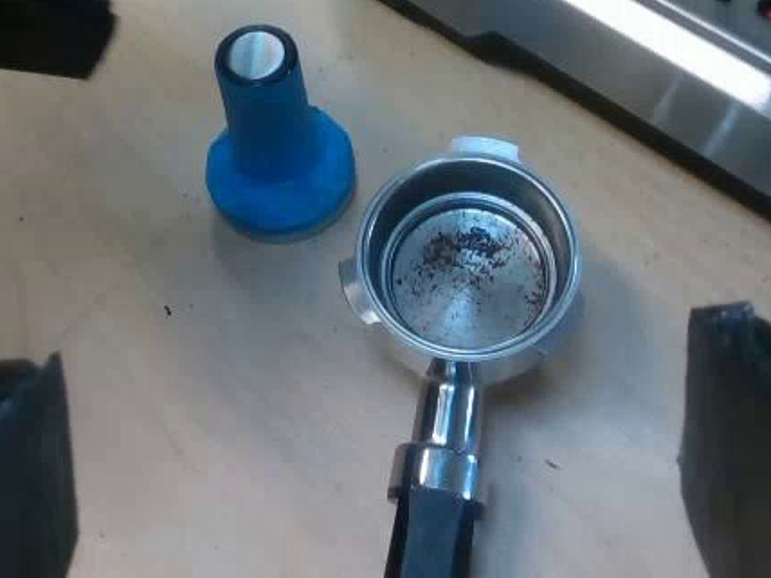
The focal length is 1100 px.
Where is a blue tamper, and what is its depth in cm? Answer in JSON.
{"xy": [278, 171], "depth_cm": 35.7}
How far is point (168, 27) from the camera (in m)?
0.43
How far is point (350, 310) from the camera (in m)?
0.35
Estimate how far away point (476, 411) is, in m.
0.30
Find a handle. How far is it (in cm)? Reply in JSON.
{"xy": [431, 546], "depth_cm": 28.1}
